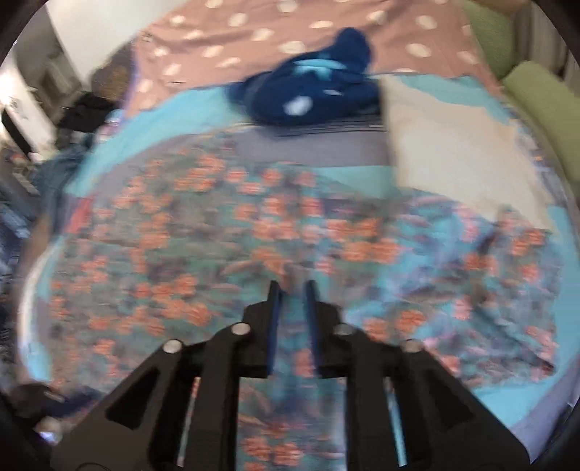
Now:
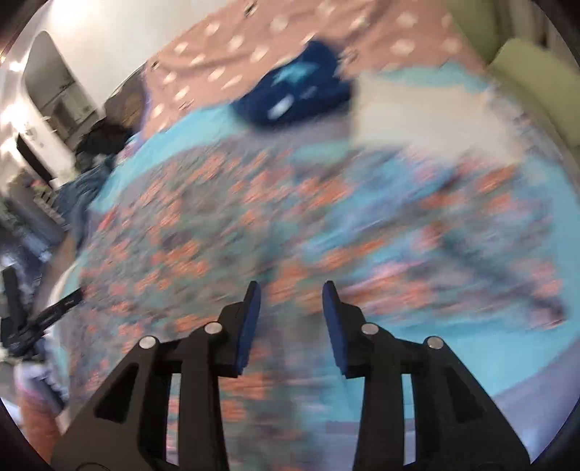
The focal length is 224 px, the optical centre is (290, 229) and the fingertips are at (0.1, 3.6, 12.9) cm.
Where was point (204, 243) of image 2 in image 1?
[202, 283]
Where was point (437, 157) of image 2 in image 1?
[478, 207]
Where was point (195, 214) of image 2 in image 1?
[188, 238]
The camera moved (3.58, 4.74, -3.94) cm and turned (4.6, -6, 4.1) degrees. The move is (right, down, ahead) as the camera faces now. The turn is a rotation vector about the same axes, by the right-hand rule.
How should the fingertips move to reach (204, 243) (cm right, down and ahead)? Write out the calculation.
Same point in image 1: (202, 283)
Lens distortion: small
Corrected for the turn = (202, 283) rotated by (-4.6, 6, -4.1) degrees = (231, 306)
Parallax in y = 306 - 243 = 63 px
Pixels from centre = 306 - 229 = 77 px
Depth = (focal length * move down - pixels from centre * move ahead) / parallax = (224 * 4.74 - 77 * (-3.94)) / 63 = (1061.76 - (-303.38)) / 63 = 1365.14 / 63 = 21.7 cm
Right of the camera: about -8.7 cm
Down from the camera: about 1.4 cm
From the fingertips = (right, down, depth) - fingertips = (-8.7, 1.4, 21.7) - (0.1, 3.6, 12.9) = (-8.8, -2.2, 8.8) cm
Is that point where the fingertips would close? no
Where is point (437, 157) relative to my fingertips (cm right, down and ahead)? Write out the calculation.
Same point in image 1: (478, 207)
Lens distortion: too large to triangulate
Depth by eye: about 16.7 cm
Right of the camera: about 13.7 cm
Down from the camera: about -6.7 cm
From the fingertips = (right, down, depth) - fingertips = (13.7, -6.7, 16.7) - (0.1, 3.6, 12.9) = (13.6, -10.3, 3.8) cm
Is that point where the fingertips would close? no
